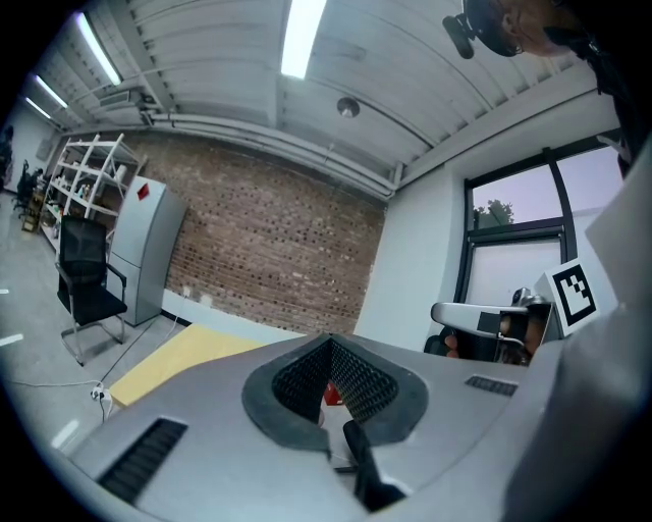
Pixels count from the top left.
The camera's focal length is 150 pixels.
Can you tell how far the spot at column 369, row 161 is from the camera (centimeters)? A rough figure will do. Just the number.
190
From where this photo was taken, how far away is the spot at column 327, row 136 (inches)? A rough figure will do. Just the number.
65
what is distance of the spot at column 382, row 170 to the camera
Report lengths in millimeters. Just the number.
1944
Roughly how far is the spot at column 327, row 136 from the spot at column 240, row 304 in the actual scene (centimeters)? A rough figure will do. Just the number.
232
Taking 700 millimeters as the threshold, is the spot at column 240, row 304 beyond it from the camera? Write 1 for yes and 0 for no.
1
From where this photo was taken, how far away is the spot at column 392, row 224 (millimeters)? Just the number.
1968
